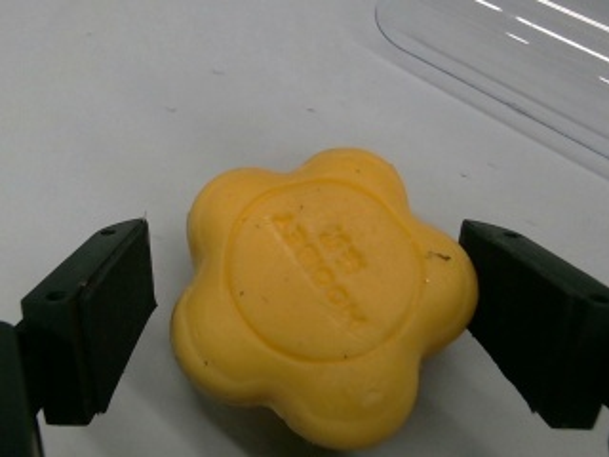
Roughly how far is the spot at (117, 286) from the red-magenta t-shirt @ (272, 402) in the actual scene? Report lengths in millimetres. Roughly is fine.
not in this picture
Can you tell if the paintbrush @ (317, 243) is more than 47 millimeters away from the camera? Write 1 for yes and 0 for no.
no paintbrush in view
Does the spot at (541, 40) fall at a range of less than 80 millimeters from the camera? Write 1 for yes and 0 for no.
0
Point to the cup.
can't see any cup
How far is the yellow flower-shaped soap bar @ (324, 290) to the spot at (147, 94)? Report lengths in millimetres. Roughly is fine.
102 millimeters
